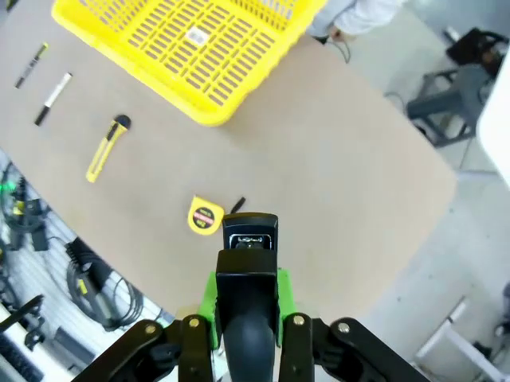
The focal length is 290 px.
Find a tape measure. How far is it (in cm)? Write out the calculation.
Pixel: (205, 214)
Edges: (197, 233), (210, 202)
Apparent size = sqrt((210 - 197)**2 + (233 - 202)**2) = 34 px
Real size ~ 6.0 cm
Depth = focal length * real size / apparent size = 290 * 6.0 / 34 = 51.2 cm
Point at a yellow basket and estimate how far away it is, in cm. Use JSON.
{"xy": [202, 53], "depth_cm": 47.7}
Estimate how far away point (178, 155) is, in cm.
50.6
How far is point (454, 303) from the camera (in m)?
1.542
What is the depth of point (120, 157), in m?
0.506
